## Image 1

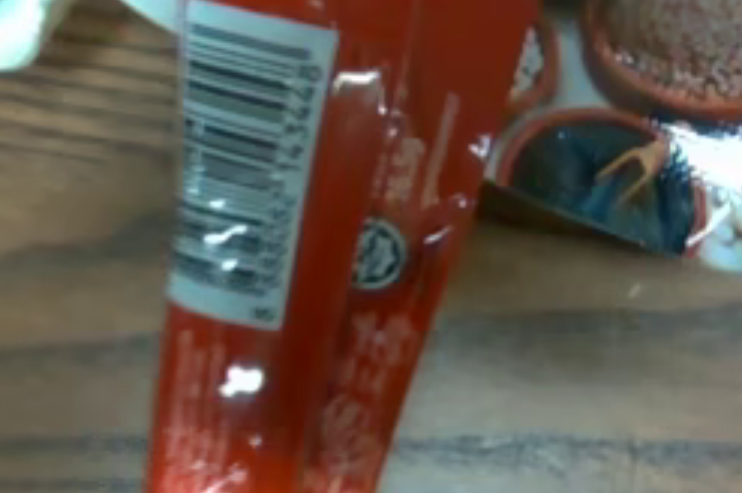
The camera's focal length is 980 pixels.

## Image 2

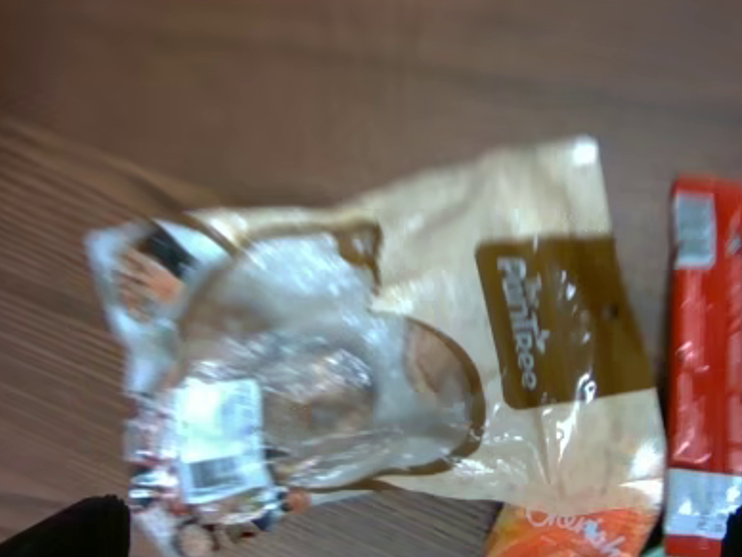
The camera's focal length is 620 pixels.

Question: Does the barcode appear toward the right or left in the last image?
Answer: Right.

